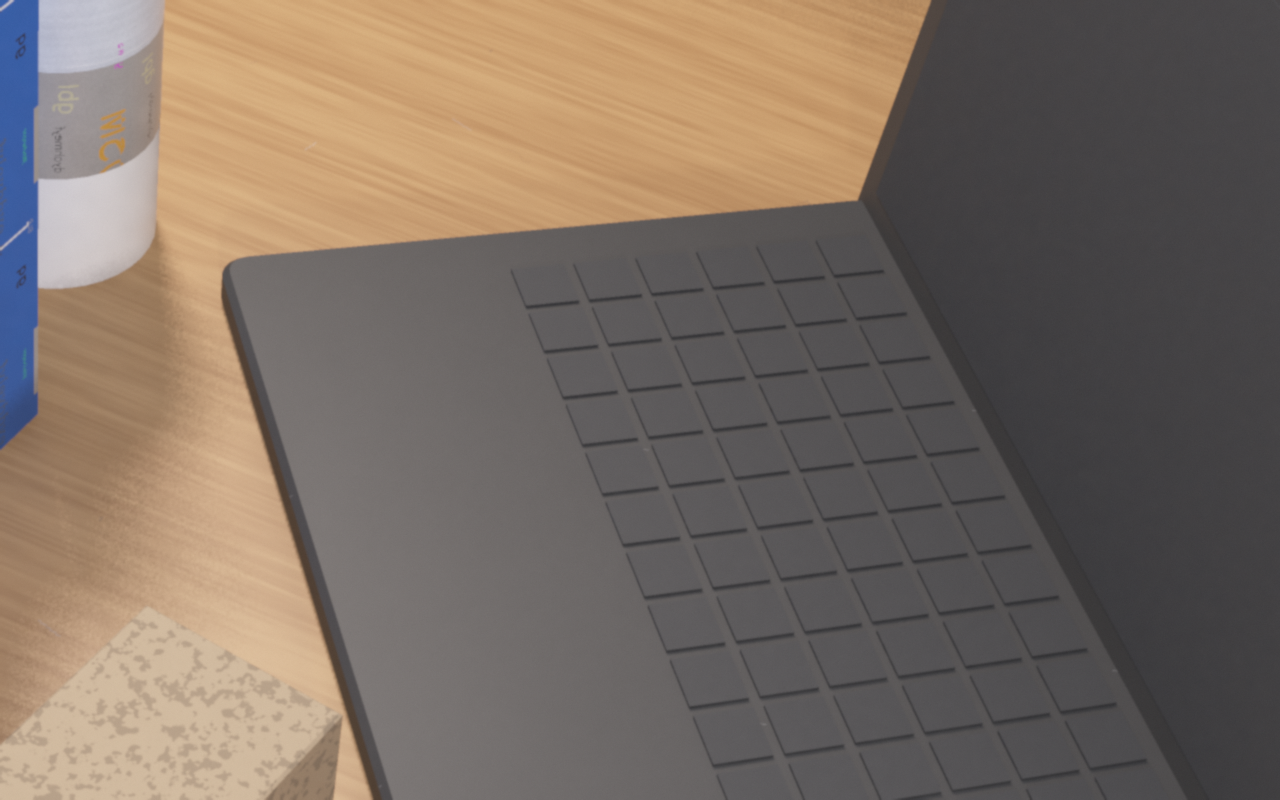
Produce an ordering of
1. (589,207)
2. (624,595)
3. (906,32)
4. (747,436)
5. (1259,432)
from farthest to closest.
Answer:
(906,32) > (589,207) > (747,436) > (624,595) > (1259,432)

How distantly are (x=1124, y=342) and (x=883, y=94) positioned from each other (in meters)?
0.222

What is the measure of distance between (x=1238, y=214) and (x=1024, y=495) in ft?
0.424

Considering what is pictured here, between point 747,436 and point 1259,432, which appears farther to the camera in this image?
point 747,436

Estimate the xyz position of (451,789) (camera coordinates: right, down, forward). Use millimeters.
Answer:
(-45, 94, 709)

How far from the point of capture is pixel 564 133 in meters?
0.921

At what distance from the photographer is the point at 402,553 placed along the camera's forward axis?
0.763 metres

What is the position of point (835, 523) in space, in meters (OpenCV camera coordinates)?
(0.053, 0.033, 0.794)

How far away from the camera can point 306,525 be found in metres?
0.766

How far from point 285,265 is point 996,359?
0.203 m

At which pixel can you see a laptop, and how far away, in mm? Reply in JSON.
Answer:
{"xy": [827, 453], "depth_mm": 812}

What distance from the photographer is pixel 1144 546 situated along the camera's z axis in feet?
2.473

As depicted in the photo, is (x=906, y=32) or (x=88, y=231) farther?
(x=906, y=32)

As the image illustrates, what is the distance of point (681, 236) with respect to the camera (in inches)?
34.38

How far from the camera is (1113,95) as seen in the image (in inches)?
29.97

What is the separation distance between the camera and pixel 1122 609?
2.508 feet

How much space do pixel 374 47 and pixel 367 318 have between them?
5.65 inches

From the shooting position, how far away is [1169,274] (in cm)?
73.9
